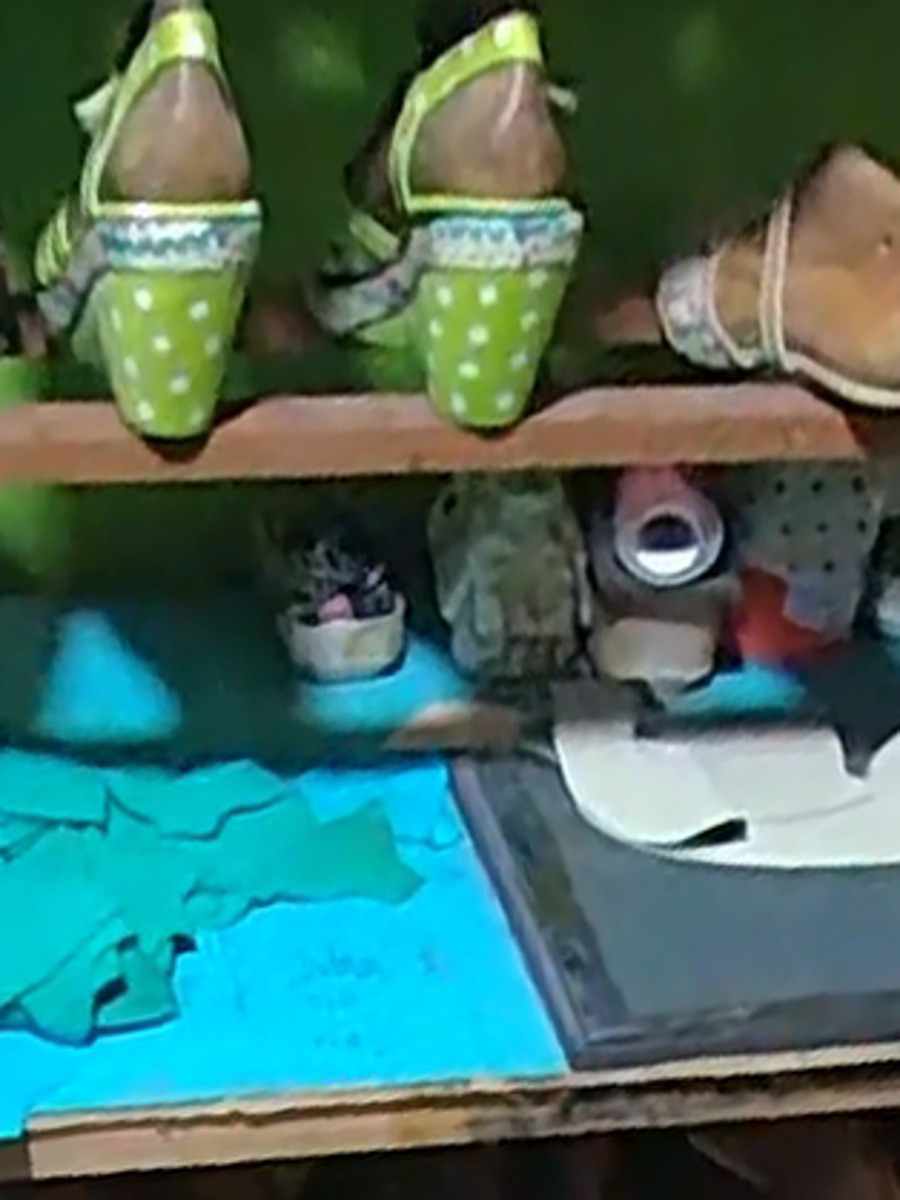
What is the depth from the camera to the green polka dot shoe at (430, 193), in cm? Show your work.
Edge pixels: (528, 8), (406, 382)
Real size parallel to the image plane ≈ 16.4 cm
Size in the image = √((528 − 406)² + (382 − 8)²) = 393 px
Focal length ≈ 1980 px
Distance from the camera = focal length × real size ÷ size in the image = 1980 × 16.4 ÷ 393 = 82.6 cm
